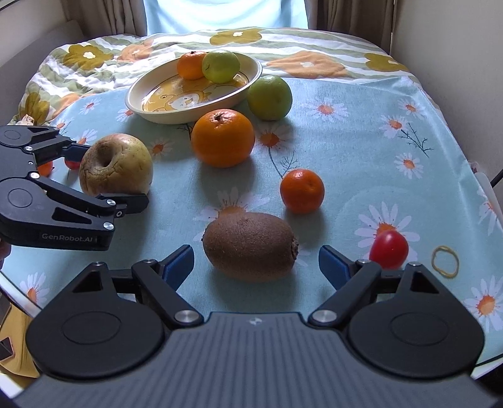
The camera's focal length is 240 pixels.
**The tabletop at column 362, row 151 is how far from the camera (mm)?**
Approx. 236 mm

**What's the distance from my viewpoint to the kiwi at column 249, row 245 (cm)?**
Approx. 12.9 cm

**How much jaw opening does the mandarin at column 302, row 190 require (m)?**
Approx. 0.036 m

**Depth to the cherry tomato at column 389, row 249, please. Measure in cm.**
Approx. 14.8 cm

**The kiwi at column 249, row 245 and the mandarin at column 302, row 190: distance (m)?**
Approx. 0.071 m

